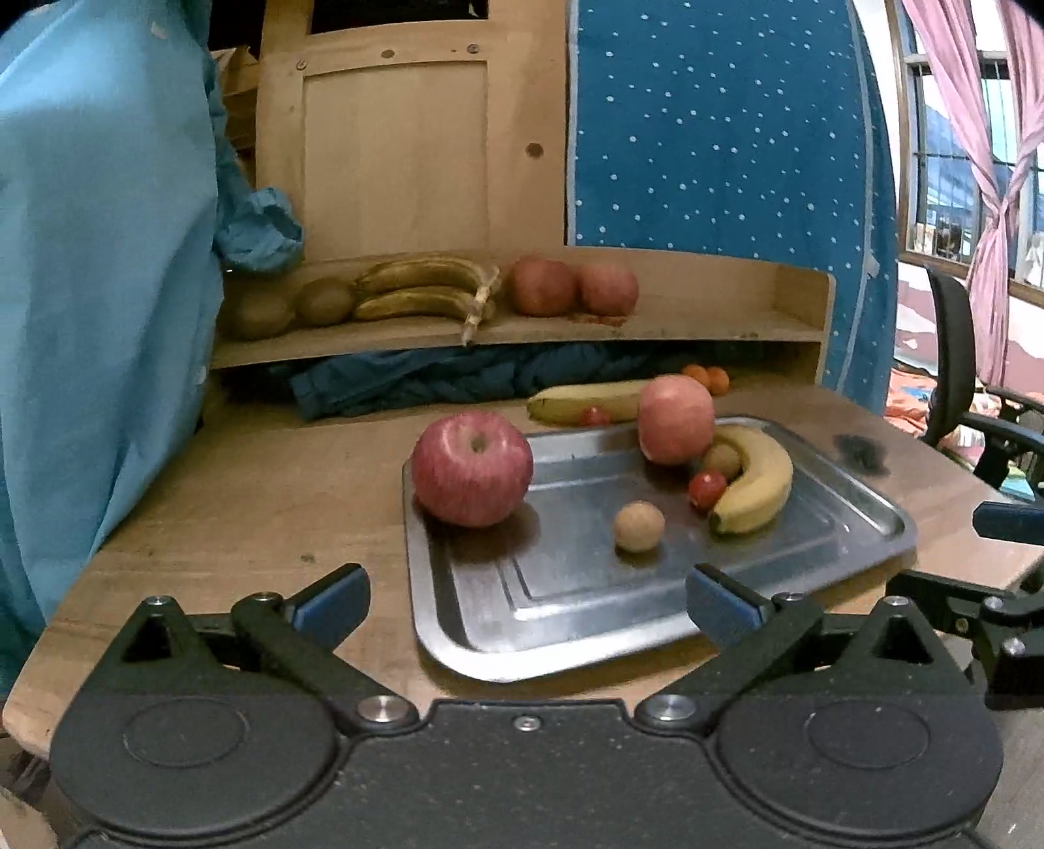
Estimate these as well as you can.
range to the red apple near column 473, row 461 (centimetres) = 25
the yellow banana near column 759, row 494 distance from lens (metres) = 0.26
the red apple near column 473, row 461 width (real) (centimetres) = 6
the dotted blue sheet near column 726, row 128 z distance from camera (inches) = 18
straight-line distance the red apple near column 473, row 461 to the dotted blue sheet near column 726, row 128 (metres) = 0.52
